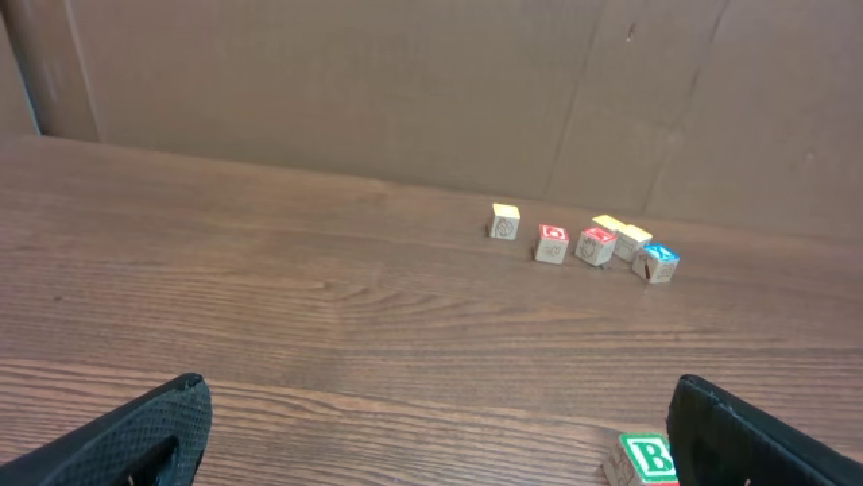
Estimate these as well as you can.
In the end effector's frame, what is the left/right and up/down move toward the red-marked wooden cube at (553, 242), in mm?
Right by 128 millimeters, down by 133 millimeters.
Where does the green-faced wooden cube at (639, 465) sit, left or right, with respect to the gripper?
Right.
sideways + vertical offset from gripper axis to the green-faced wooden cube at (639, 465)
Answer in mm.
Right by 116 millimeters, down by 146 millimeters.
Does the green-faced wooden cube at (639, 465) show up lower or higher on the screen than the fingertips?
Lower.
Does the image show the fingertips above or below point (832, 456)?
Above.
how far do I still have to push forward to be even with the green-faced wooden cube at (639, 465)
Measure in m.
0.094 meters.
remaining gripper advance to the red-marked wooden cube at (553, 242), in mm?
353 millimeters.
